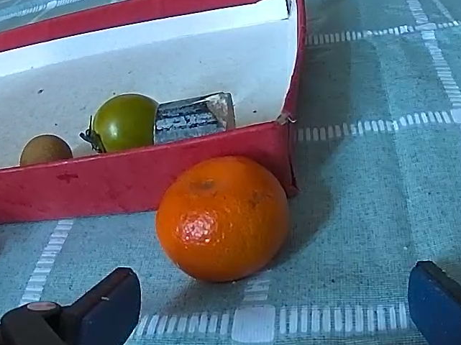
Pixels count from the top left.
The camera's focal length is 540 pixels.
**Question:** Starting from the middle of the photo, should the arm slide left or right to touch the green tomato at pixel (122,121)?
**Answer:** Left

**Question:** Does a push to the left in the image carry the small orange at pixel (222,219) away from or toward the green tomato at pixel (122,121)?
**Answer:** Toward

